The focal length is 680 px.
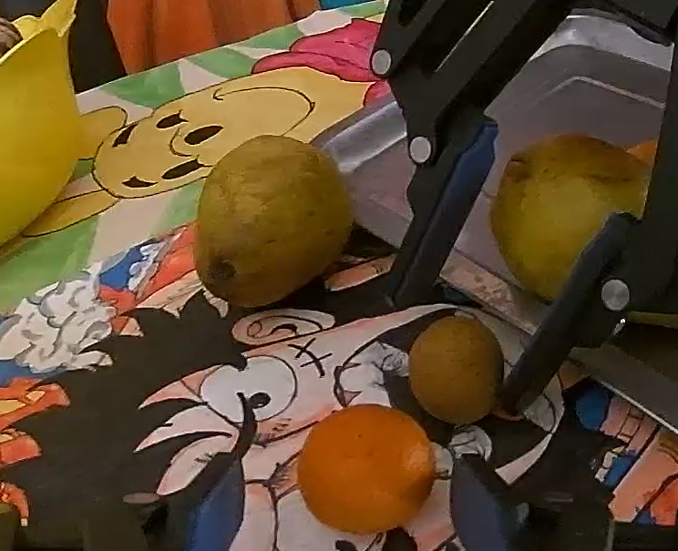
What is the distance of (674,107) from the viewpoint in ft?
0.416

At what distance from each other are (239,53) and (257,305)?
31.6 centimetres

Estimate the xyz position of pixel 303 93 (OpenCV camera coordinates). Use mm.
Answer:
(-22, -114, 412)

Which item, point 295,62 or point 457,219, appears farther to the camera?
point 295,62

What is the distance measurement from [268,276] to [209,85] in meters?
0.279

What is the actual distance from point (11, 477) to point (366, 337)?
128mm

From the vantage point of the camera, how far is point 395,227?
0.796 ft

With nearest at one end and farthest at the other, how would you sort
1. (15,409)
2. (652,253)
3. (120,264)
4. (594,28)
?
(652,253) < (15,409) < (120,264) < (594,28)

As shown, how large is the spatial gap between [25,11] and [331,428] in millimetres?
644

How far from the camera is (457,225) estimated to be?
18.1 centimetres

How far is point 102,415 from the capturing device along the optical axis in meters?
0.215

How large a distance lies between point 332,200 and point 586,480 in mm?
124

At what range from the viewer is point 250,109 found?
1.352 feet

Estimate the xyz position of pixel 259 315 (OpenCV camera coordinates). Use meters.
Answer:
(-0.029, 0.014, 0.243)

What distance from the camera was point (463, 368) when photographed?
0.574 feet

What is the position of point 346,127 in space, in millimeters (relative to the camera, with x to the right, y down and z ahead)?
(4, -69, 312)

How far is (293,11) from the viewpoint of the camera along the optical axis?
0.737m

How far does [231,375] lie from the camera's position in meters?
0.218

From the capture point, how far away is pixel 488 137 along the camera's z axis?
0.562 ft

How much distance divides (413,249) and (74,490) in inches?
4.93

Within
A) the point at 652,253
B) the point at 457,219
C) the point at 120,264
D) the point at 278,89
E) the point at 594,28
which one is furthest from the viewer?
the point at 278,89

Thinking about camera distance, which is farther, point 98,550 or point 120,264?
point 120,264

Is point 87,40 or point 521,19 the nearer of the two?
point 521,19
